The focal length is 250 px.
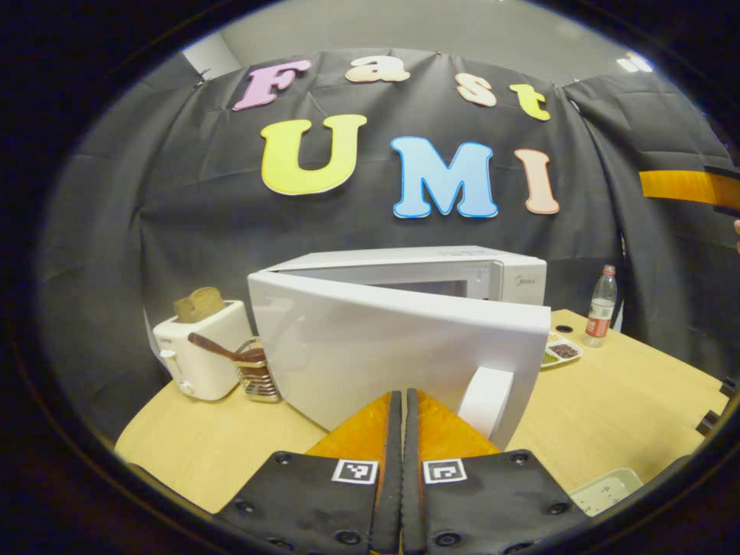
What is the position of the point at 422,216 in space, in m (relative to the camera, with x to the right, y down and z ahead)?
(0.161, -0.215, 0.734)

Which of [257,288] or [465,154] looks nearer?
[257,288]

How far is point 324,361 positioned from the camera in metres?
0.223

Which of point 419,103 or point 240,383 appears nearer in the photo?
point 240,383

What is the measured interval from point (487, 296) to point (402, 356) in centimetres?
24.3

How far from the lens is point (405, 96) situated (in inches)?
26.59

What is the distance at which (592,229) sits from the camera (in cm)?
73.0

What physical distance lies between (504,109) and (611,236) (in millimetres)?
841

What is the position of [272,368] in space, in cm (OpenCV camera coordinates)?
(-15.4, 15.6, 33.4)

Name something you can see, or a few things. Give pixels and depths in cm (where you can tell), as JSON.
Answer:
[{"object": "water bottle", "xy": [601, 307]}, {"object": "white microwave oven", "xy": [452, 273], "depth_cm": 32.8}, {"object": "toaster", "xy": [201, 358], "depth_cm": 34.3}, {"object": "microwave door", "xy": [405, 350], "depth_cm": 15.8}, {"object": "wooden table", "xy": [621, 401]}]

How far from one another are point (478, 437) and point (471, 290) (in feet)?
0.937

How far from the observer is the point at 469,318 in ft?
0.418

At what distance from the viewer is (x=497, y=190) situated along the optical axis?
2.392ft

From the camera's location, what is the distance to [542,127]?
0.710 m

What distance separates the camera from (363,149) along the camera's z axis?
0.694 meters

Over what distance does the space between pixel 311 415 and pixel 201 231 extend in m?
0.696

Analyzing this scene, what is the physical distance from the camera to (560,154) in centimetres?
71.6

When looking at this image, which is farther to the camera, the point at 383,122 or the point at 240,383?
the point at 383,122
